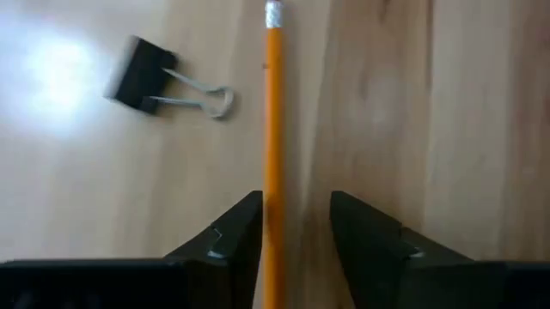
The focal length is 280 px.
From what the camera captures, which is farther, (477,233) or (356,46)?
(356,46)

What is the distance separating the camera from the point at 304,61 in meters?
0.127

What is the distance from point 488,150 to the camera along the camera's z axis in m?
0.104

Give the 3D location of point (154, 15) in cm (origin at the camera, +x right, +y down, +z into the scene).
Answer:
(-6.7, -7.7, 15.0)

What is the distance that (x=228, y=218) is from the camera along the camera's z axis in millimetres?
79

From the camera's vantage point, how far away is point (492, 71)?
10.9 cm

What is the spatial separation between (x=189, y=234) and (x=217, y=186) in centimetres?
2.5

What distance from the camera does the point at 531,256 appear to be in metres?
0.096

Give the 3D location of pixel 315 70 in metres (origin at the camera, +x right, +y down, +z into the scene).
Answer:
(0.017, -0.039, 0.125)

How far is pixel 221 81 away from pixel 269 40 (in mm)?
30

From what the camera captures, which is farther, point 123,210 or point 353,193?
point 123,210

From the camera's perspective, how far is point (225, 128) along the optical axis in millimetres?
129

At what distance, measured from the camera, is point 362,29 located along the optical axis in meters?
0.124

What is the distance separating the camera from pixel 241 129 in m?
0.127

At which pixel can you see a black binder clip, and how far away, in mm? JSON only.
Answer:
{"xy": [151, 76], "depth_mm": 134}

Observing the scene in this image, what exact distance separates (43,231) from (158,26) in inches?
4.81

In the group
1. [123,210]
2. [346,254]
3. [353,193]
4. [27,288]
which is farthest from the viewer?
[123,210]

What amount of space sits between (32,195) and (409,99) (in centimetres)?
19.2

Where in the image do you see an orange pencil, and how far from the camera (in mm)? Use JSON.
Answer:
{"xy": [274, 94], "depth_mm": 122}
